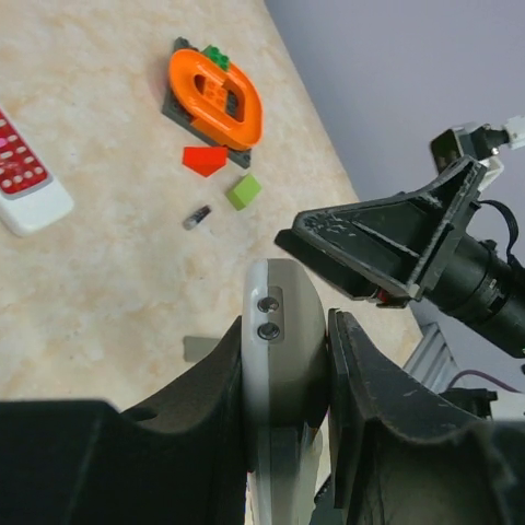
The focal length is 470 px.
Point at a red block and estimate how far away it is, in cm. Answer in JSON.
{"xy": [203, 158], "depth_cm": 52.6}
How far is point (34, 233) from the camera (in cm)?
36.6
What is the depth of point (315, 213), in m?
0.30
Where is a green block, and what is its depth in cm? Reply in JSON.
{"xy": [246, 190], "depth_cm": 57.1}
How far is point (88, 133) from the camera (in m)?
0.44
